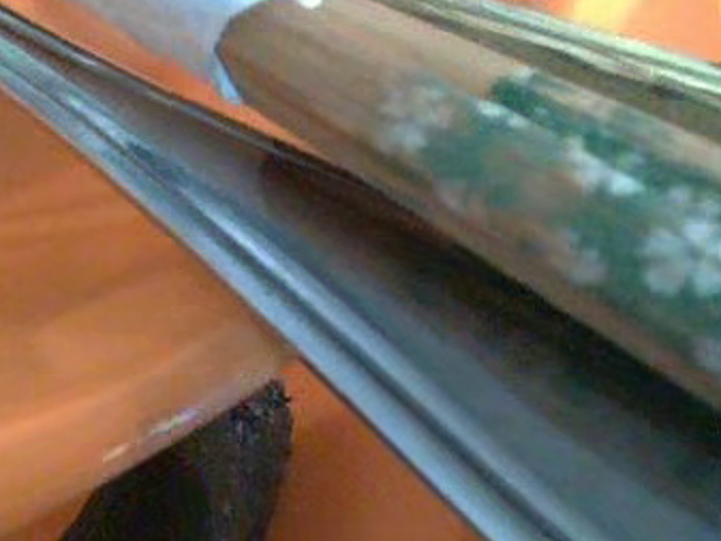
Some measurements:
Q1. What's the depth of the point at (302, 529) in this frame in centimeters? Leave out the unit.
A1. 9

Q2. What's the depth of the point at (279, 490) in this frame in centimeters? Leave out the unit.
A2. 9

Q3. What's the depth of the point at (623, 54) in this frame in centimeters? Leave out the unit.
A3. 6

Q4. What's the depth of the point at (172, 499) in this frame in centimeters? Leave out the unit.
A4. 6

